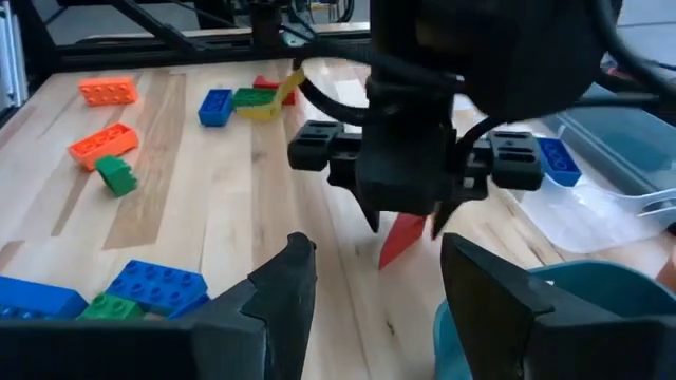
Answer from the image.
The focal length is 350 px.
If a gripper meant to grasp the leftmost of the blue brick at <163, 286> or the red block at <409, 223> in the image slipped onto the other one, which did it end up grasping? The red block
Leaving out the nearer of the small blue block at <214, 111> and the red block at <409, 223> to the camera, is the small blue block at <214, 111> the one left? Yes
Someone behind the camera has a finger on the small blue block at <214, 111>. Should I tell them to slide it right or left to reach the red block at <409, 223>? Right
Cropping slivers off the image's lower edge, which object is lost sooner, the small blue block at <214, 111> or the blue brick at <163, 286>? The blue brick
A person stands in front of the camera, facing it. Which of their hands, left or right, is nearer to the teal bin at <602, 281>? Left
